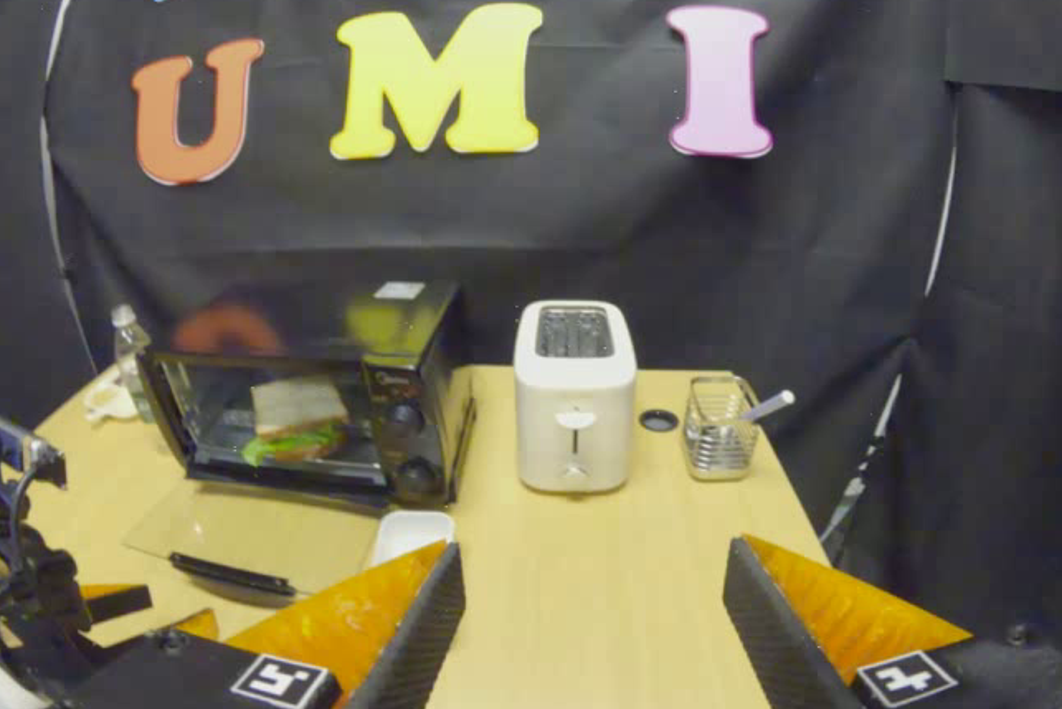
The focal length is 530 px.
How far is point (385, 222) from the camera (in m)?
0.80
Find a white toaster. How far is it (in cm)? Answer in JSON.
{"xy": [577, 367], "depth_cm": 47.8}
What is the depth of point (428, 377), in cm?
43.0
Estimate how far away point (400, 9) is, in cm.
67.3
